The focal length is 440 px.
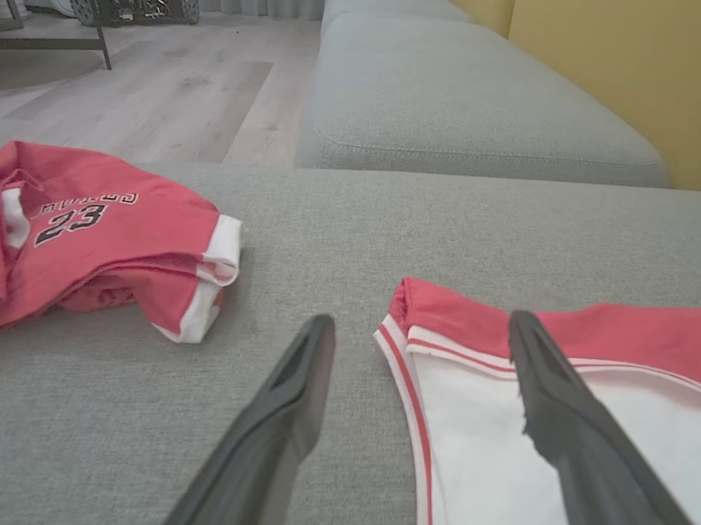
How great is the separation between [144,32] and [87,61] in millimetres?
698

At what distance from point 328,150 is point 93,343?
0.426m

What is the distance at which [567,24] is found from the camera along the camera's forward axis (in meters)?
1.042

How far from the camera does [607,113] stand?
0.731 m

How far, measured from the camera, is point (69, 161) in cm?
33.5

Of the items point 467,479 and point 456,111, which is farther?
point 456,111

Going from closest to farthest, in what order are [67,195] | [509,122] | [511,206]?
[67,195] < [511,206] < [509,122]

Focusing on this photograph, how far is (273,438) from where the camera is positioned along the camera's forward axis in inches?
2.94

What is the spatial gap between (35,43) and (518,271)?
2448 millimetres

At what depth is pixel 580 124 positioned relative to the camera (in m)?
0.645

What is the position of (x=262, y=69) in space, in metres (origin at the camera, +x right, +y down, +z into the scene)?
(-0.400, -0.903, 2.188)

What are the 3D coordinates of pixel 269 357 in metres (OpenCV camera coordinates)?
(-0.041, 0.049, 0.233)

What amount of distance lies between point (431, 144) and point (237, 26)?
2917 mm

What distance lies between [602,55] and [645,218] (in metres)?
0.712

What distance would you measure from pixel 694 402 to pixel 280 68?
231.9 centimetres

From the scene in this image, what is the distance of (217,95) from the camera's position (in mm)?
1828

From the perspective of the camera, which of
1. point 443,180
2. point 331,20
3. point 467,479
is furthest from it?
point 331,20

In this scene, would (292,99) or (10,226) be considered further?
(292,99)

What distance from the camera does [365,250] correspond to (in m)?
0.309

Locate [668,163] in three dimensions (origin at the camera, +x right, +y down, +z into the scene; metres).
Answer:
(0.528, -0.169, 0.671)

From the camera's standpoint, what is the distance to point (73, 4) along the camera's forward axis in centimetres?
276.5

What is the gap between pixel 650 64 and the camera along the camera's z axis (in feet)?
2.385

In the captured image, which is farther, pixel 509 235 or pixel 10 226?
pixel 509 235
